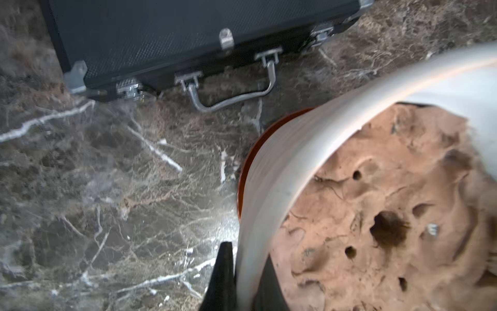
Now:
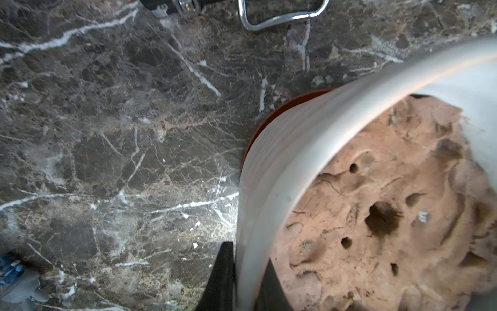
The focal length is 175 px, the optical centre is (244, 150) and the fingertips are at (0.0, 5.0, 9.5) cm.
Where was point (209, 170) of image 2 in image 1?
[175, 242]
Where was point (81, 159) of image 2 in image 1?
[41, 244]
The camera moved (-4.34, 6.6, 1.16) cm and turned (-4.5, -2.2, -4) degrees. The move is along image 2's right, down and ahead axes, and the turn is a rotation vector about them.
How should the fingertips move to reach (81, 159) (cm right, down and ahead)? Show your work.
Same point in image 1: (41, 244)
Lens distortion: small, but non-square pixels can throw off triangulation
Depth ~ 22.9 cm
Right of the camera = (x - centre x) * depth / focal length = (81 - 244) * 22.9 / 175 = -21.3 cm
Down from the camera = (y - centre y) * depth / focal length = (159 - 150) * 22.9 / 175 = 1.2 cm
From the fingertips = (right, down, depth) - fingertips = (-21.3, 1.2, 22.9) - (0.0, 5.0, 9.5) = (-21.3, -3.8, 13.4) cm
Between the fingers? no
